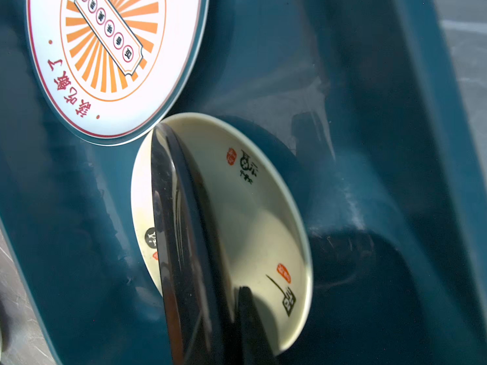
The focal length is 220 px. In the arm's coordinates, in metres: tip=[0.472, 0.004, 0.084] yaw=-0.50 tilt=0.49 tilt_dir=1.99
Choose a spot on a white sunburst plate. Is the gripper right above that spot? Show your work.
White sunburst plate: at (115, 38)
Spot straight below the gripper: (259, 238)
Gap right in the picture ~ -0.105 m
Gap up in the picture ~ 0.126 m
Picture right, in the arm's axes = (cos(yaw), sin(yaw)) = (cos(-0.50), sin(-0.50)) = (0.878, -0.479)
Picture up, in the arm's axes = (-sin(yaw), cos(yaw)) = (0.479, 0.878)
Move = gap right * picture right + gap up * picture up = -0.105 * (0.878, -0.479) + 0.126 * (0.479, 0.878) = (-0.032, 0.161) m
New position = tip + move = (0.472, 0.004) + (-0.032, 0.161) = (0.440, 0.165) m
Length of the move = sqrt((-0.032)**2 + 0.161**2) = 0.164 m
Lined up (within 0.02 m)? 0.164 >= 0.02, so no
